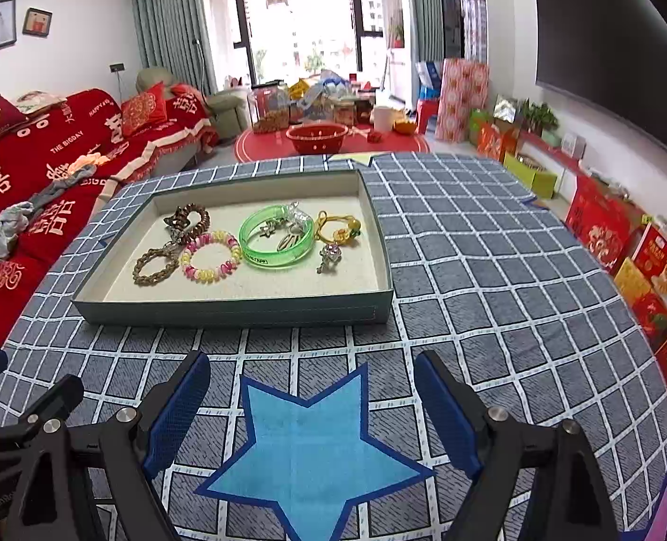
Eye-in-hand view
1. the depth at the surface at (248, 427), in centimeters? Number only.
15.6
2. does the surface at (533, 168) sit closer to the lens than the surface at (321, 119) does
no
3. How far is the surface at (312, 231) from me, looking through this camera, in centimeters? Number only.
27.9
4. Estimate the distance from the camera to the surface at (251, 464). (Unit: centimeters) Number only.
13.8
